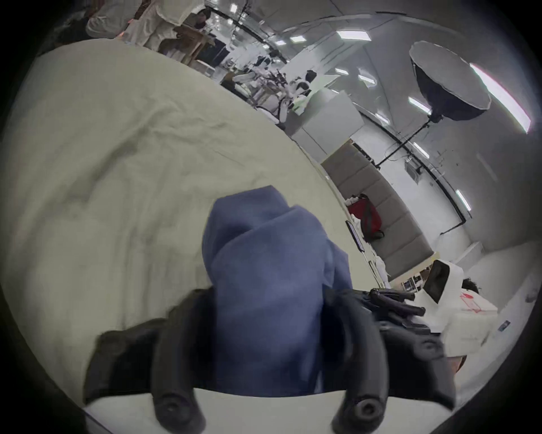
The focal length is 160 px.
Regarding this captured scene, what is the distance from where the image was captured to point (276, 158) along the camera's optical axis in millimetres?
447

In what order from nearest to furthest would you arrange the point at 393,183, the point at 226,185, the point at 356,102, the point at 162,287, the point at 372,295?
1. the point at 162,287
2. the point at 372,295
3. the point at 226,185
4. the point at 393,183
5. the point at 356,102

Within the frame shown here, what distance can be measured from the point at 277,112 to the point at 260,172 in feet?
10.747

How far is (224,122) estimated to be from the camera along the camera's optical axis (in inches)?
13.33

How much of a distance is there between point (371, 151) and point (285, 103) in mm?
5157

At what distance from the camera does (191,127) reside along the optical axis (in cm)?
22.0

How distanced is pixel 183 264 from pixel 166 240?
2.4 cm

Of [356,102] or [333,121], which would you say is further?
[356,102]

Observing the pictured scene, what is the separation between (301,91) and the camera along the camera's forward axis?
2219 millimetres

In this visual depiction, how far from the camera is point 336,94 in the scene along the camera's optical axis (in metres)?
2.389

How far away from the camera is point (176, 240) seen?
11.4 centimetres

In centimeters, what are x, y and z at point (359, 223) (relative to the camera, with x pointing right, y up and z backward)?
(51.3, -3.3, -84.6)

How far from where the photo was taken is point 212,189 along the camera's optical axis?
17.9 cm

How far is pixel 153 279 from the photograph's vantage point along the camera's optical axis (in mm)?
84

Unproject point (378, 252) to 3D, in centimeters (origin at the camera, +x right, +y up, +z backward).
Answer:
(68.5, -22.6, -86.6)

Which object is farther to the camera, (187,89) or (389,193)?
(389,193)

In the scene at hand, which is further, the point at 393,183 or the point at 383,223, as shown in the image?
the point at 393,183

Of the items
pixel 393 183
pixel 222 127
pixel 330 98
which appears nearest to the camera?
pixel 222 127

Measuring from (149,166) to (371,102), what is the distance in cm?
913.5

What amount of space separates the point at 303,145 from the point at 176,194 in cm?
351.0

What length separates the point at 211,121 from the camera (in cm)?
28.6

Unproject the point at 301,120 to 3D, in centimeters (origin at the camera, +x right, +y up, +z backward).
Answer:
(63.3, 203.7, -295.5)

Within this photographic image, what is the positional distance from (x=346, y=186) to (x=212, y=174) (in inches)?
45.77
